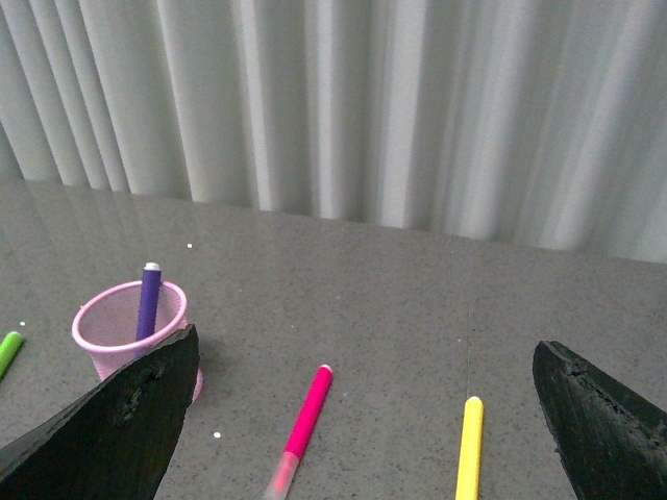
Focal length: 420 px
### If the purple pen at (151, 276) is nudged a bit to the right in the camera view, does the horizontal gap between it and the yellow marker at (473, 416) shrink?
yes

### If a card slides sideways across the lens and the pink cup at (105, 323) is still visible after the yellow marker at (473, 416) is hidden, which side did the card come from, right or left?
right

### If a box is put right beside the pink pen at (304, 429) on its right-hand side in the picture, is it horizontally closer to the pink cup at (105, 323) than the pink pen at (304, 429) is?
no

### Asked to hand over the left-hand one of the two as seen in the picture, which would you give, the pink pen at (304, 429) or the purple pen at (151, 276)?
the purple pen

